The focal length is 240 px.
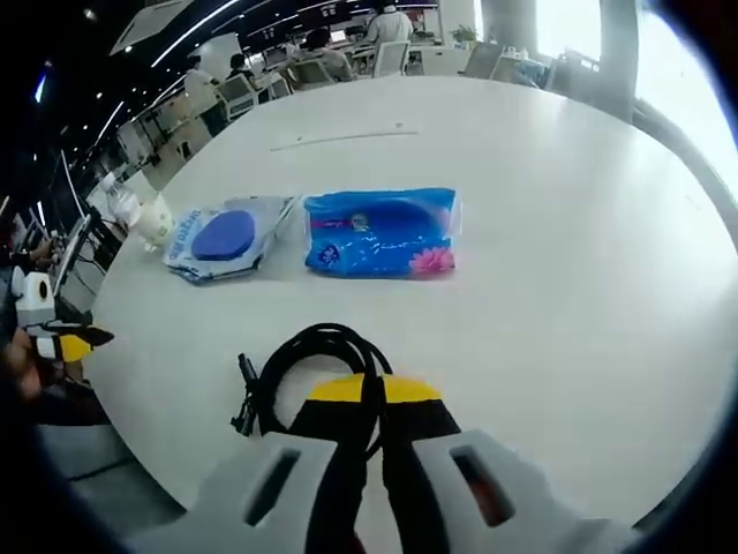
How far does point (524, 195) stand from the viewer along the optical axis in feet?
0.78

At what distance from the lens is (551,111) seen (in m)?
0.42

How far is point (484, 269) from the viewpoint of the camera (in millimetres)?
191

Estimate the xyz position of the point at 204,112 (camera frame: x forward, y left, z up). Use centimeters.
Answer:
(221.7, 235.8, 221.7)

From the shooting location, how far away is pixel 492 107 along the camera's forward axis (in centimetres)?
41.8

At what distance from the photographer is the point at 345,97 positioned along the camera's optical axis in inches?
23.02

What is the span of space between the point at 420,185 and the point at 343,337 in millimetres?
198

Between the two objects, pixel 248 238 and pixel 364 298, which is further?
pixel 248 238

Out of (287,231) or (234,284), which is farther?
(287,231)

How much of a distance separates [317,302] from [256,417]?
107mm

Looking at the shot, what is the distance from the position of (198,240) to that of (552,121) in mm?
727

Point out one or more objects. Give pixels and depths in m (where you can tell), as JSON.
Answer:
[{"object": "tissue pack", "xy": [379, 232], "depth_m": 0.211}, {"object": "table", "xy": [577, 232], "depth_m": 0.195}, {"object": "coiled cable", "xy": [309, 368]}]

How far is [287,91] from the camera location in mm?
2607

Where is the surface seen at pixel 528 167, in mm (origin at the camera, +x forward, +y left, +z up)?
(268, -214, 145)

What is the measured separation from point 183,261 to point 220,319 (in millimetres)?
127

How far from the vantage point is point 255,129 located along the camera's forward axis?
0.56 m

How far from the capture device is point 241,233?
25.2 centimetres

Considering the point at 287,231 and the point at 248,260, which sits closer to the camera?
the point at 248,260
